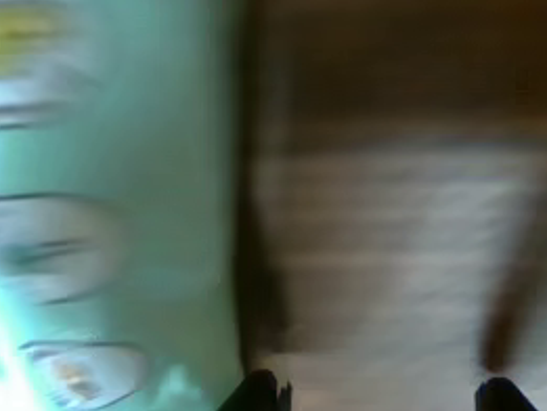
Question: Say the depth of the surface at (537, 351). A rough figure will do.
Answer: In this image, the depth of the surface at (537, 351) is roughly 93 millimetres.

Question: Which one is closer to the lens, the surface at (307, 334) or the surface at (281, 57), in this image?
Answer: Comparing the surface at (307, 334) and the surface at (281, 57), the smaller distance from the camera belongs to the surface at (281, 57).

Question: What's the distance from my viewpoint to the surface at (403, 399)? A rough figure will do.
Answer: Along the camera's viewing axis, the surface at (403, 399) is 109 millimetres out.

